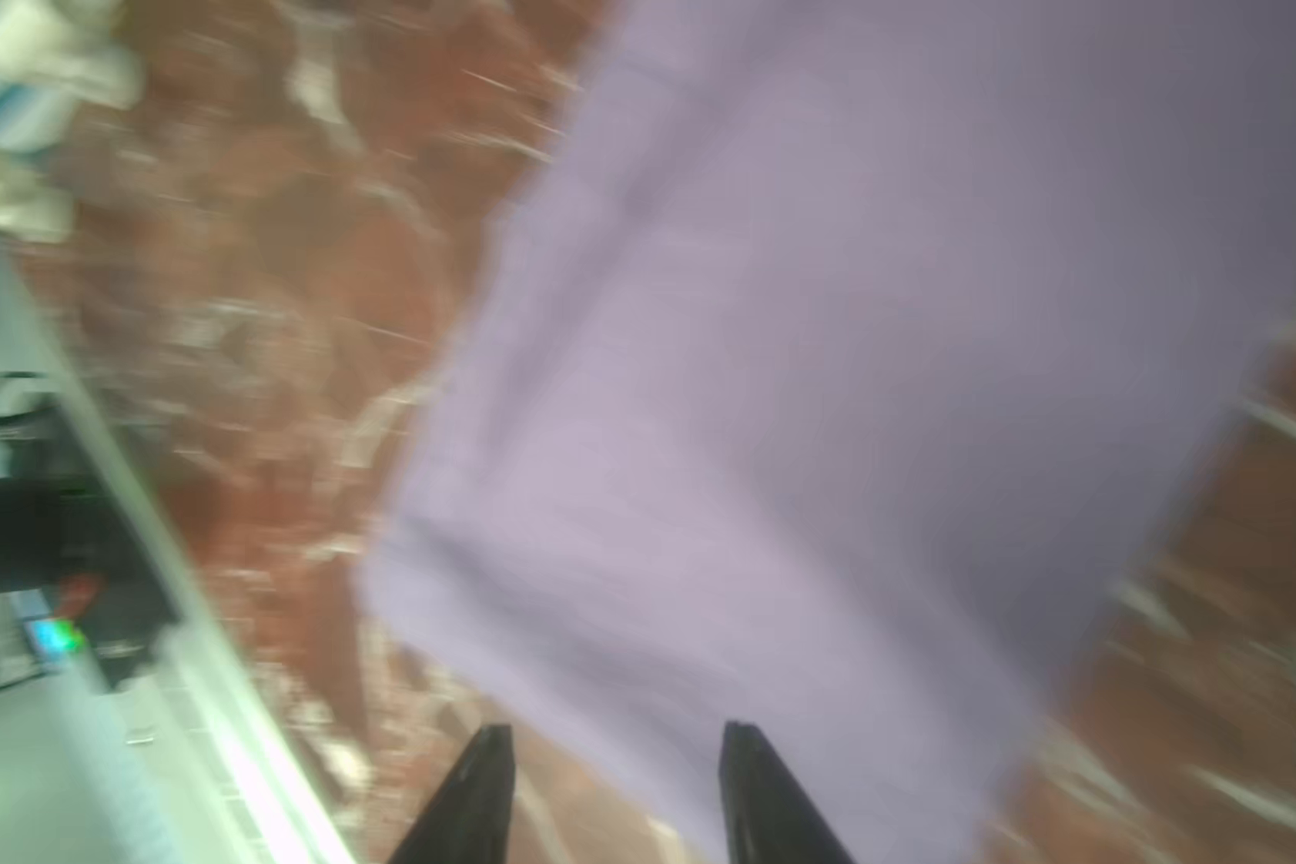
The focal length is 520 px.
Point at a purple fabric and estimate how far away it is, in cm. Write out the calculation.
Location: (906, 267)
Opposite edges: (561, 149), (1164, 504)
Apparent size = sqrt((1164 - 561)^2 + (504 - 149)^2) = 700 px
Physical size: about 25.6 cm
Depth = focal length * physical size / apparent size = 520 * 25.6 / 700 = 19.0 cm
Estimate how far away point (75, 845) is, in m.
0.321
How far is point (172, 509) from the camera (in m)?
0.316
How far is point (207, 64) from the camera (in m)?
0.333
